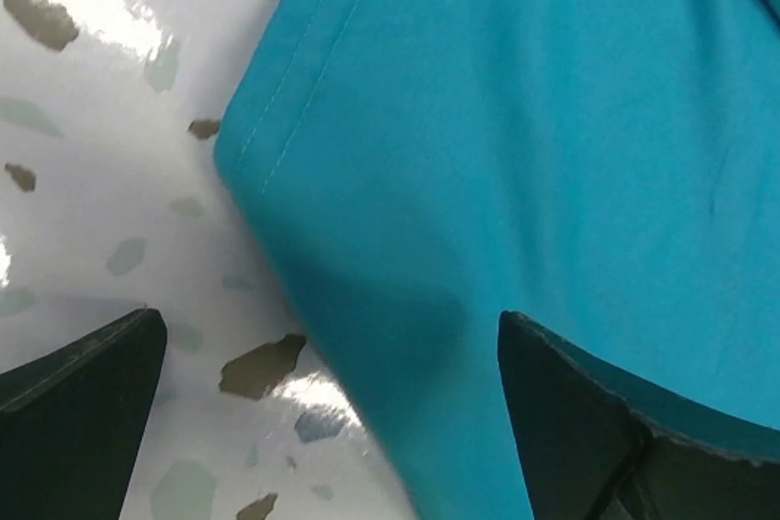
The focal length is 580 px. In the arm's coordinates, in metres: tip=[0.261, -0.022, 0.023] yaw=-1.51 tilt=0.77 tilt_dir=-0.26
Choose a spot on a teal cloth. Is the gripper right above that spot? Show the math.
Teal cloth: pixel (530, 92)
Spot straight below the gripper: (314, 310)
Offset right in the picture ≈ 0.067 m
Offset up in the picture ≈ 0.062 m
Picture right, in the arm's axes = (cos(yaw), sin(yaw)) = (cos(-1.51), sin(-1.51)) = (0.061, -0.998)
Picture up, in the arm's axes = (-sin(yaw), cos(yaw)) = (0.998, 0.061)
Move = offset right · picture right + offset up · picture up = 0.067 · (0.061, -0.998) + 0.062 · (0.998, 0.061) = (0.066, -0.063) m
New position = tip + move = (0.261, -0.022) + (0.066, -0.063) = (0.327, -0.085) m
Distance to move = √(0.066² + (-0.063)²) = 0.091 m
Lined up (within 0.02 m)? 0.091 ≥ 0.02, so no
